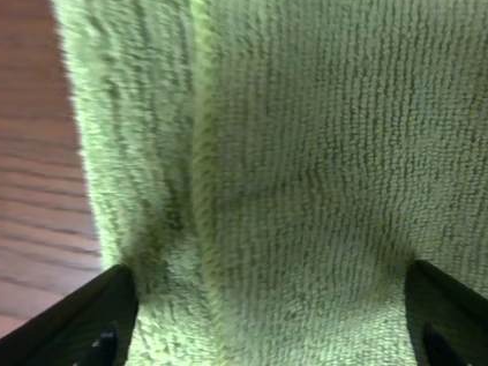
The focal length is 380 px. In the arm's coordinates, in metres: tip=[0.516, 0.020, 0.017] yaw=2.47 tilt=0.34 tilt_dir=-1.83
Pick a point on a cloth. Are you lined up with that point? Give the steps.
Cloth: at (339, 101)
Where the gripper would land: (268, 275)
Offset right in the picture ≈ 0.019 m
Offset up in the picture ≈ 0.048 m
Picture right, in the arm's axes = (cos(yaw), sin(yaw)) = (cos(2.47), sin(2.47)) = (-0.783, 0.622)
Picture up, in the arm's axes = (-sin(yaw), cos(yaw)) = (-0.622, -0.783)
Move = offset right × picture right + offset up × picture up = 0.019 × (-0.783, 0.622) + 0.048 × (-0.622, -0.783) = (-0.045, -0.026) m
Goal = tip + move = (0.516, 0.020) + (-0.045, -0.026) = (0.471, -0.006) m
Length of the move = √((-0.045)² + (-0.026)²) = 0.052 m
Lined up (within 0.02 m)? 0.052 ≥ 0.02, so no
